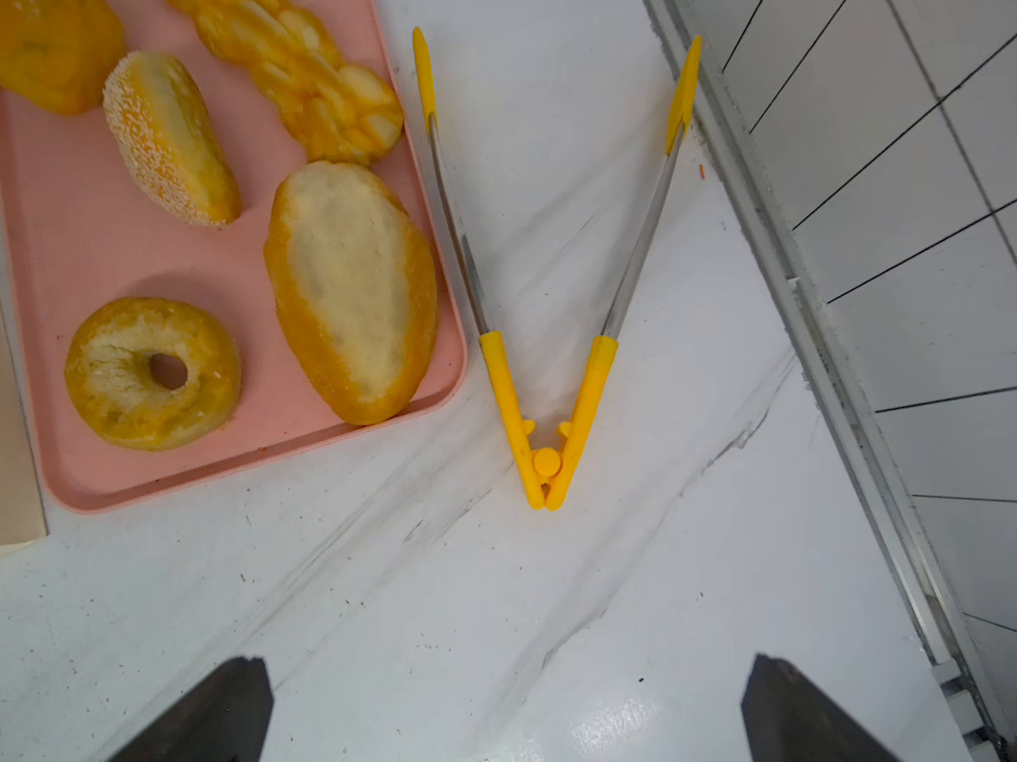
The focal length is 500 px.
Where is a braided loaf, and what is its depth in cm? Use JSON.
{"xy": [288, 67], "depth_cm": 32.8}
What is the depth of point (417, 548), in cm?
31.1
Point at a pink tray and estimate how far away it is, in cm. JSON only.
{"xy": [40, 207], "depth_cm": 33.8}
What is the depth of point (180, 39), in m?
0.354
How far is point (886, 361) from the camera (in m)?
0.344
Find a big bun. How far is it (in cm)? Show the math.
Location: (352, 293)
Edges: (277, 309), (434, 272)
Size in pixels = sqrt((434 - 277)**2 + (309 - 272)**2) = 161 px
Real size ~ 8.7 cm
Distance from the camera = focal length * real size / size in pixels = 500 * 8.7 / 161 = 27.0 cm
